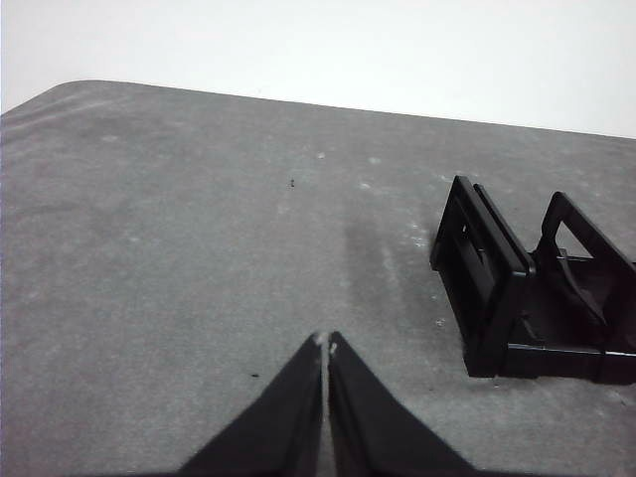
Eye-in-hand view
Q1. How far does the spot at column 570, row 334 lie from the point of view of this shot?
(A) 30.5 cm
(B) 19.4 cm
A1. (A)

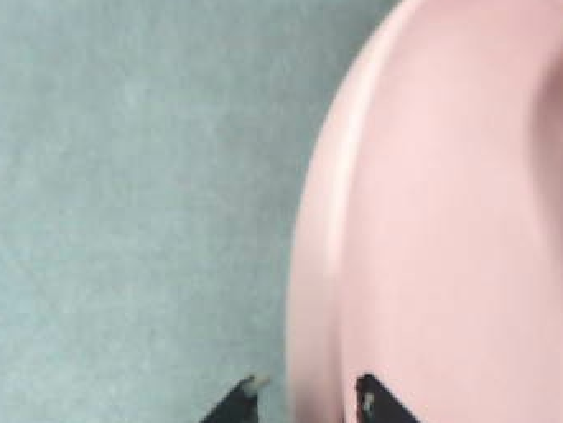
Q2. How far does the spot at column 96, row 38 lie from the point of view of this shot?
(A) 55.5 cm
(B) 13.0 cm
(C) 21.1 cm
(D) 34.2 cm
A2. (D)

